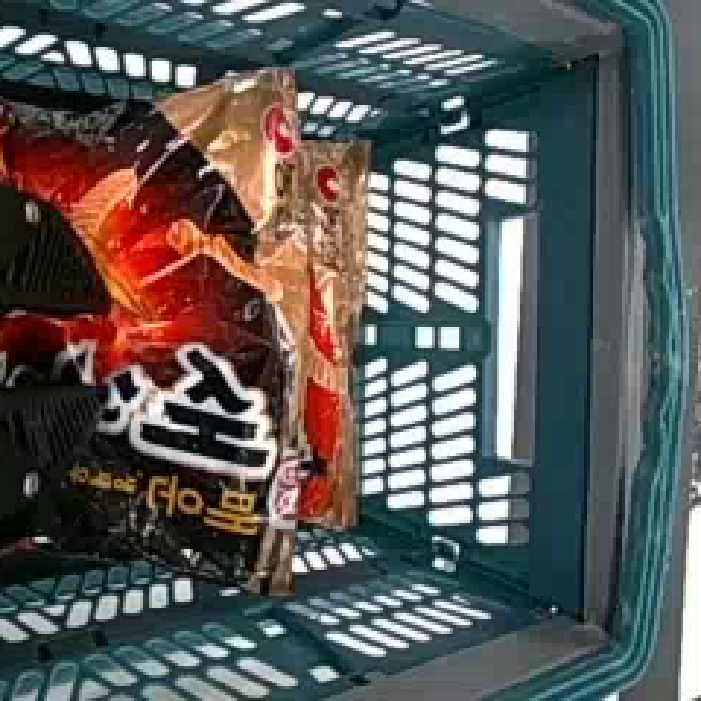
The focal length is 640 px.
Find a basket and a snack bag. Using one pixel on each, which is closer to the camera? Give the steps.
Basket: pixel (486, 597), depth ~ 22.4 cm
Snack bag: pixel (334, 162), depth ~ 27.4 cm
Compare the depths: 22.4 < 27.4
Closer: basket
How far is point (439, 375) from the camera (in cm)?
26.0
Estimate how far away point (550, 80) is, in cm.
21.0
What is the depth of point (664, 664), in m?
1.91
